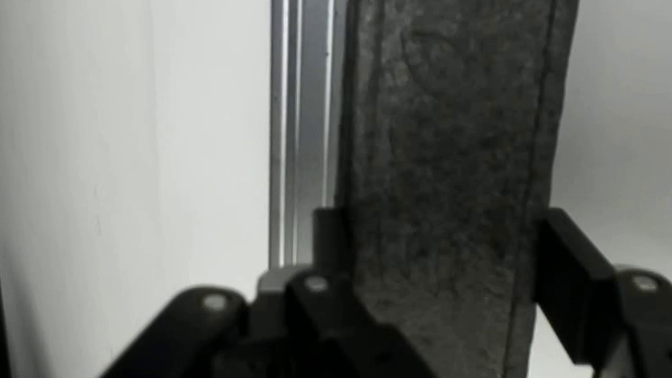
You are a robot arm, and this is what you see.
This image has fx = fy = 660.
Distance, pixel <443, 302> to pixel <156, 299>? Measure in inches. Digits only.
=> 14.8
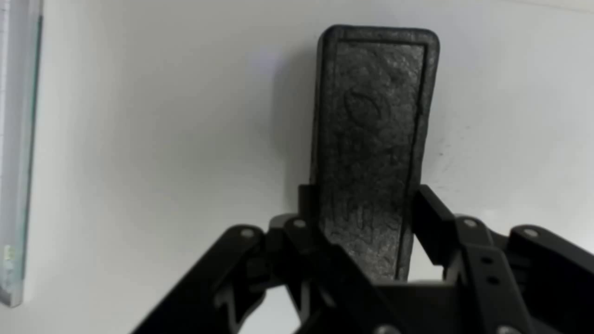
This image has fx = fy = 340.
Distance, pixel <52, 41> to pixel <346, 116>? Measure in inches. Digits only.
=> 10.2
